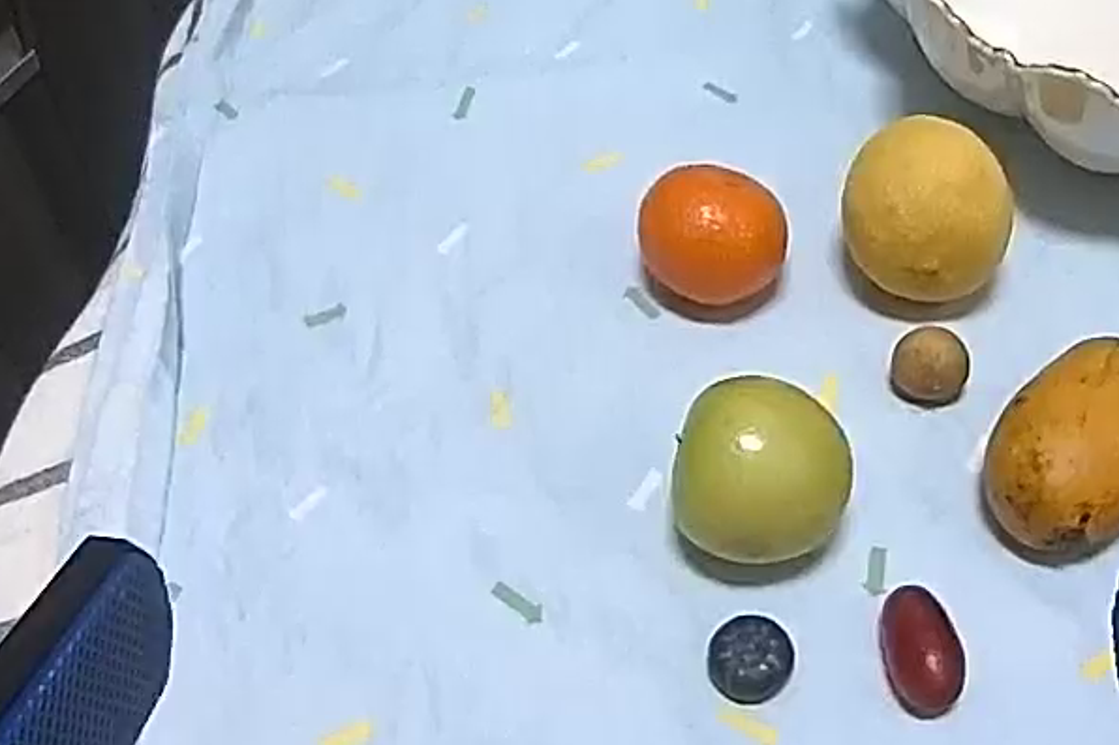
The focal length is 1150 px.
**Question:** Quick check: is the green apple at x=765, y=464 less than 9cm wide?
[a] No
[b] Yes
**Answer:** b

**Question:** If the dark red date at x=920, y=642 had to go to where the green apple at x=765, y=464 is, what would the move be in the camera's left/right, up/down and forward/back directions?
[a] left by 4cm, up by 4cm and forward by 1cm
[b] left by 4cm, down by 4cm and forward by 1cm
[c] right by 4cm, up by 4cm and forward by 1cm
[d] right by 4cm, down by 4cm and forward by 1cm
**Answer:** a

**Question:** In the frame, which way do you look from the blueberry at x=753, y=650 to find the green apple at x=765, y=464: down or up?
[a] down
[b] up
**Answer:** b

